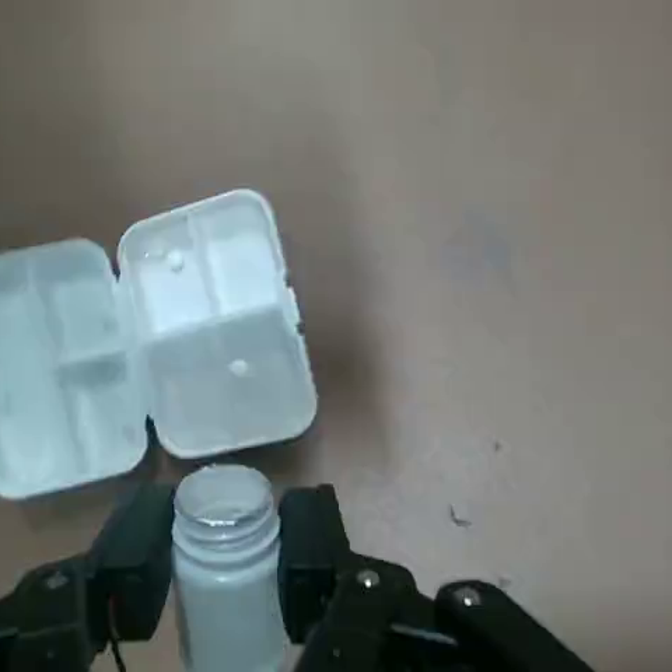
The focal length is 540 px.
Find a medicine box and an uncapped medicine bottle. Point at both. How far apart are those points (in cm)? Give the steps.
Medicine box: at (220, 352), depth ≈ 23.7 cm
Uncapped medicine bottle: at (221, 562), depth ≈ 11.9 cm
Difference in the image plane ≈ 4.5 cm
Depth difference = 23.7 − 11.9 = 11.8 cm
Straight-line distance = √(difference in the image plane² + depth difference²) = √(4.5² + 11.8²) = 12.6 cm
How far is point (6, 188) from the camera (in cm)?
27.2
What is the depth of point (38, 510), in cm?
26.6
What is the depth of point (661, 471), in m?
0.236
